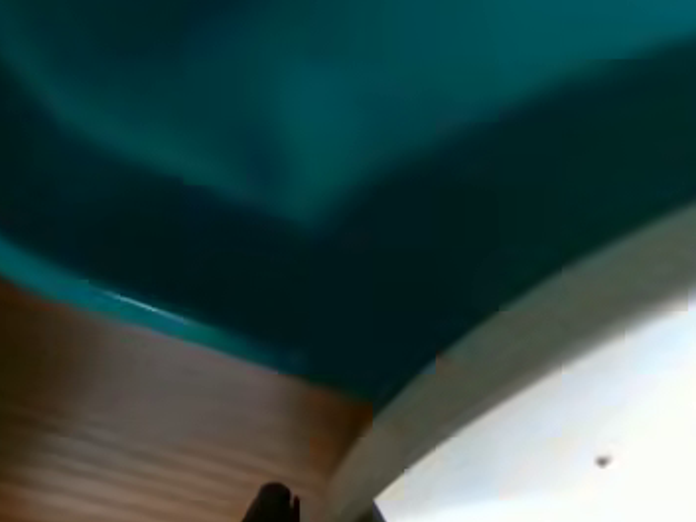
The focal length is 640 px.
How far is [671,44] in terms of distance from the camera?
84 millimetres

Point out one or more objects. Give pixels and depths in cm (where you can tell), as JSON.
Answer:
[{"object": "tray", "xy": [269, 111], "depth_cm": 8.4}, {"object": "plate", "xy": [667, 406]}]

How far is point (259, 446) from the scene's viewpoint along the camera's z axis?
0.13m

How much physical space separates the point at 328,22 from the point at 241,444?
8.3 cm

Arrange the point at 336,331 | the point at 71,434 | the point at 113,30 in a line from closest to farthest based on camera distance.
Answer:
the point at 113,30, the point at 336,331, the point at 71,434

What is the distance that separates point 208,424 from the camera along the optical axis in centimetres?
12.2

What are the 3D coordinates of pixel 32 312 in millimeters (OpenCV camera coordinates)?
(-51, 8, 101)

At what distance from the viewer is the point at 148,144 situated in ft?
0.28

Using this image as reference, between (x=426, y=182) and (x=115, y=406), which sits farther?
(x=115, y=406)

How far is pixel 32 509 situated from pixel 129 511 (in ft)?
0.07

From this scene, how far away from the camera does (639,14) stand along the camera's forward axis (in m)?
0.08

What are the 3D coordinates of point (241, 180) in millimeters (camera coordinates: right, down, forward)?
(-15, -11, 90)

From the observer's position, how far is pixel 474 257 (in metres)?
0.10

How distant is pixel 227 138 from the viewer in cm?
8.6

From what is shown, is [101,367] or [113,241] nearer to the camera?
[113,241]

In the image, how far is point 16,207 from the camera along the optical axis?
3.06 inches

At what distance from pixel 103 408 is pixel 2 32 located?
69mm
